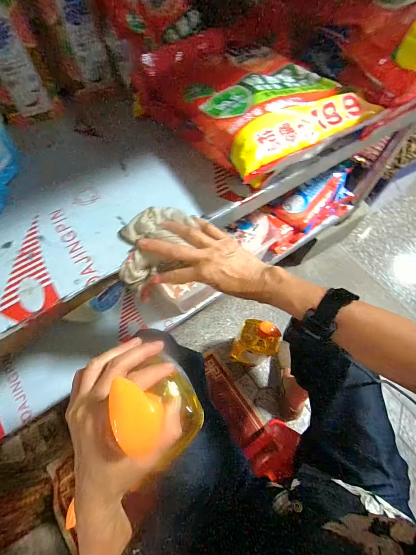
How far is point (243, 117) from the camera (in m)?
0.413
